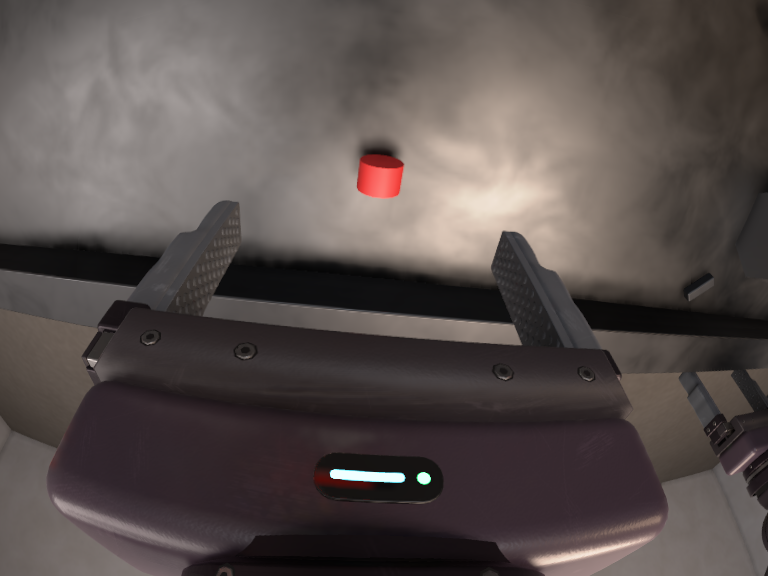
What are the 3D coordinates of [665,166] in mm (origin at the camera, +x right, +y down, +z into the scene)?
(208, -90, 227)

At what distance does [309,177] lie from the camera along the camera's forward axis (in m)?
0.237

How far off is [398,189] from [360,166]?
26 millimetres

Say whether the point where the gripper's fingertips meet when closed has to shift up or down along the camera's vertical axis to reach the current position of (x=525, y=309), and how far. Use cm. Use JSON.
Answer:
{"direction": "down", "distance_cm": 3.0}

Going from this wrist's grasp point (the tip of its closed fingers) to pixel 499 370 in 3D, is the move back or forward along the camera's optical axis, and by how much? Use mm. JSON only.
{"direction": "back", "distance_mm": 88}

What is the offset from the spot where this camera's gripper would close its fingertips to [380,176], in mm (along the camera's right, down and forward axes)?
(4, -39, 49)

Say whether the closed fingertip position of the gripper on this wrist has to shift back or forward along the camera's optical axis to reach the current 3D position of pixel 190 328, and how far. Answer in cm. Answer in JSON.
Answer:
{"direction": "back", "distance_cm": 9.0}

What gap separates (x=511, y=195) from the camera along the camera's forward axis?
0.805 feet

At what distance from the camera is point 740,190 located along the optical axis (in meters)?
0.233

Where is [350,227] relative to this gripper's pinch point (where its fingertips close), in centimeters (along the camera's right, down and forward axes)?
(-1.7, -1.8, 9.6)

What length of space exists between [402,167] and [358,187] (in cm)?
2.8

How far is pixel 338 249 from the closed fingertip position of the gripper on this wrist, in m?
0.109

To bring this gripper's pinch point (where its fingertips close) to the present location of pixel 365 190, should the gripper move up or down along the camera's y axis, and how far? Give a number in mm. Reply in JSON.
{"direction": "up", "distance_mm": 33}

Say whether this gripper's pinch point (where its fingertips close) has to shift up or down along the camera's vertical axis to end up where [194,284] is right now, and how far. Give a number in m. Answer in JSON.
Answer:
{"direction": "down", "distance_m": 0.021}

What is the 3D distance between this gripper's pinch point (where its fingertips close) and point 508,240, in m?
0.057

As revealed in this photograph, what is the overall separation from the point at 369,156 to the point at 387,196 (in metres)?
0.028

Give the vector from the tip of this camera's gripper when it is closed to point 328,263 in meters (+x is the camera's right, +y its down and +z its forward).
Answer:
(-0.034, 0.005, 0.113)

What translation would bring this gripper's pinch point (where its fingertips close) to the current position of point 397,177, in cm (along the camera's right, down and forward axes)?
(1.3, -4.0, 5.4)

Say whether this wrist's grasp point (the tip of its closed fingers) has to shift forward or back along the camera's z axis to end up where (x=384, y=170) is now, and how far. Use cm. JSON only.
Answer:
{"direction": "forward", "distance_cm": 4.7}

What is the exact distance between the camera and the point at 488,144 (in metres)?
0.225
